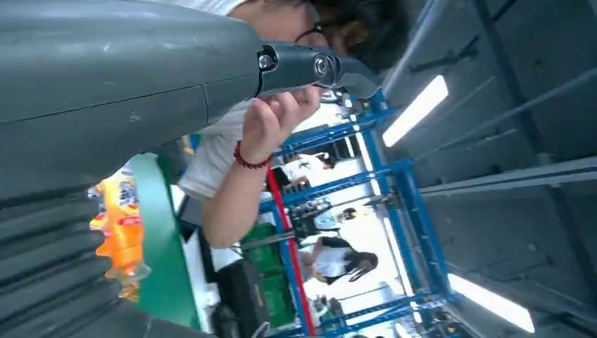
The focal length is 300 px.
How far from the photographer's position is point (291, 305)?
256.8cm

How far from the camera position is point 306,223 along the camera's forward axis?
4278 mm

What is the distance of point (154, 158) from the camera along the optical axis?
2.644 feet

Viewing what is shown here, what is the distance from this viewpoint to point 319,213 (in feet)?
13.976

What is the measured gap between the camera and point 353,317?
2.833 meters
